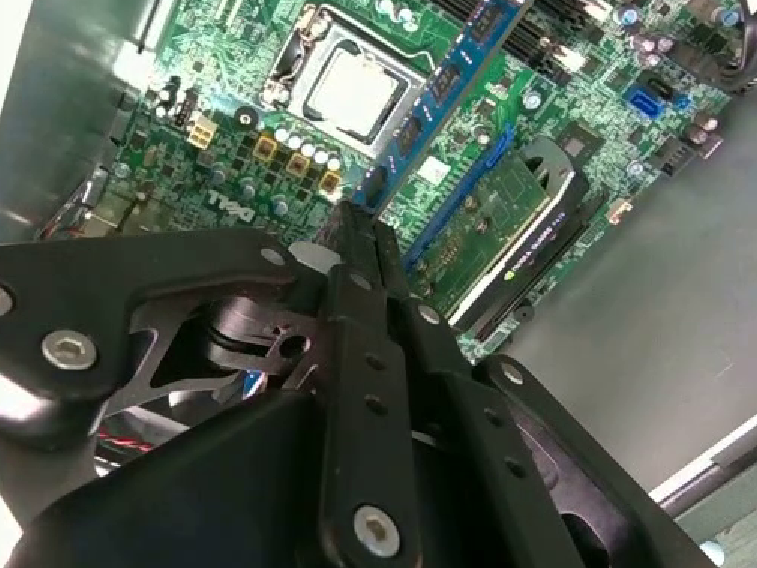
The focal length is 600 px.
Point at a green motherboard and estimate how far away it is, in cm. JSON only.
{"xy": [305, 38], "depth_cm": 26.5}
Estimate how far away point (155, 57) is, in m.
0.275
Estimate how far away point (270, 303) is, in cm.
11.5
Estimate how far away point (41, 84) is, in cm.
16.7
